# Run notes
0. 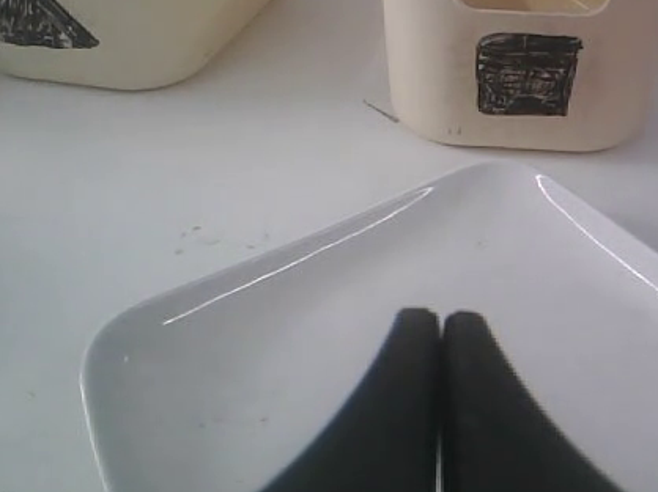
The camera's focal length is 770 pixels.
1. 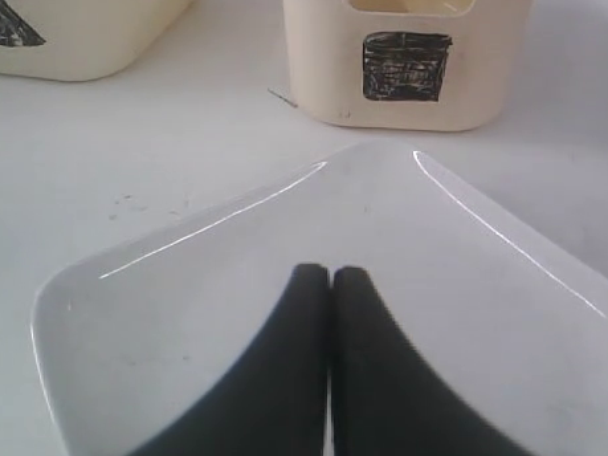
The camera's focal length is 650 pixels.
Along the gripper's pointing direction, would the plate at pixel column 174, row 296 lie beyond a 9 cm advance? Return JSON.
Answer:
{"answer": true}
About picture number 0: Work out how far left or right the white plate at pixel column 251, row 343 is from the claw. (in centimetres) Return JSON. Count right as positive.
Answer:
{"right_cm": -7.9}
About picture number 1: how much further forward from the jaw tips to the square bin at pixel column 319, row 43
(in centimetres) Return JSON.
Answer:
{"answer_cm": 30.8}
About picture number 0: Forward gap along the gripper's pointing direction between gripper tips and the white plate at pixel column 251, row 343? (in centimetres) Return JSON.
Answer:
{"answer_cm": 19.0}
